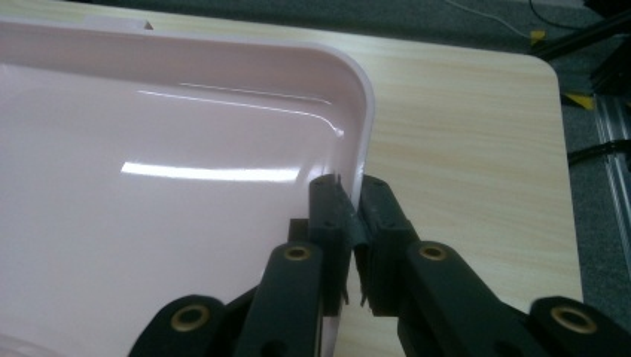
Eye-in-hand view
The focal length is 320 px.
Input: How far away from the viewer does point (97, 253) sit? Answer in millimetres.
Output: Roughly 173 mm.
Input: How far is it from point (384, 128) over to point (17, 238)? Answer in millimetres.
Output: 258 mm or so.
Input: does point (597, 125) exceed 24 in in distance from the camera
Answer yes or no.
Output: yes
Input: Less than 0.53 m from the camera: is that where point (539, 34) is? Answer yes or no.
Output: no
